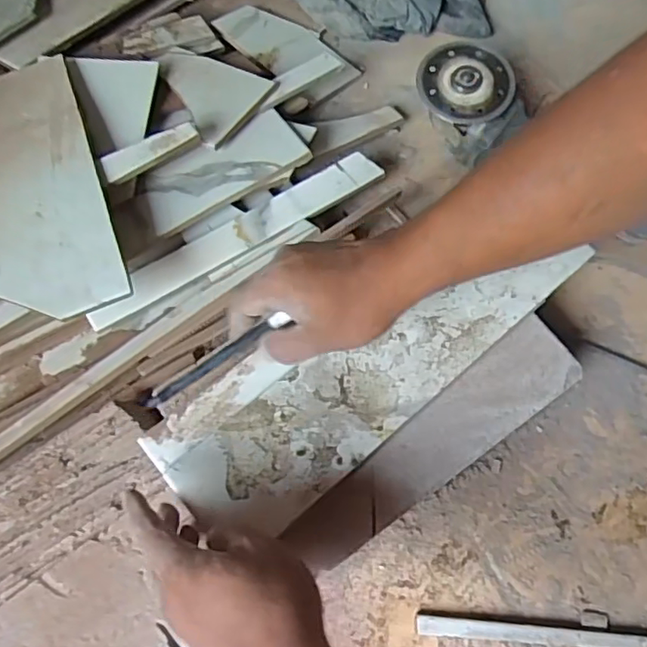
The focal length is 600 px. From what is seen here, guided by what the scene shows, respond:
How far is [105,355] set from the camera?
54.2cm

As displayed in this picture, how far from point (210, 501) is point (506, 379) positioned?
0.255 m

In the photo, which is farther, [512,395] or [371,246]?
[512,395]

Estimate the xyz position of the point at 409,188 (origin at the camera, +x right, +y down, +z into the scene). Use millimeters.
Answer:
(93, -147, 655)

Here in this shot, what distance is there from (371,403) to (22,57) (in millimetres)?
495

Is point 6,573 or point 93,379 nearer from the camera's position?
point 6,573

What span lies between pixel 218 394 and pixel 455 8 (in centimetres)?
57.4

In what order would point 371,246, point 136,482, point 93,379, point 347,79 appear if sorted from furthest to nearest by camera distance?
point 347,79
point 93,379
point 136,482
point 371,246

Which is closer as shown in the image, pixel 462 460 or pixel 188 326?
pixel 462 460

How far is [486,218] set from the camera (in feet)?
1.142

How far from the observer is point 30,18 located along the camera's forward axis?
0.629m

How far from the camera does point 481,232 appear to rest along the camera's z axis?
351mm

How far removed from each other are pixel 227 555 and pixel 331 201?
0.358 m

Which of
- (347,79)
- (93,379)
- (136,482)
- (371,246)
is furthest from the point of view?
(347,79)

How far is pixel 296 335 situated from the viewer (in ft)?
1.291

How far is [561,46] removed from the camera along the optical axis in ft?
2.485

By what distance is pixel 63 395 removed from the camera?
0.516 metres

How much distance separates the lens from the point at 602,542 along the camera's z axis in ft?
1.694

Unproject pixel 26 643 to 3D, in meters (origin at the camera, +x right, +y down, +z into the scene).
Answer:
(-0.202, 0.218, 0.411)

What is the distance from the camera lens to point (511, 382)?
496 mm

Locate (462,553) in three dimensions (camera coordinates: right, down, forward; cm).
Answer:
(11.8, 19.6, 51.3)

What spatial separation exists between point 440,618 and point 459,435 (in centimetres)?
14.8

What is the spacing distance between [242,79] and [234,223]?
162 millimetres
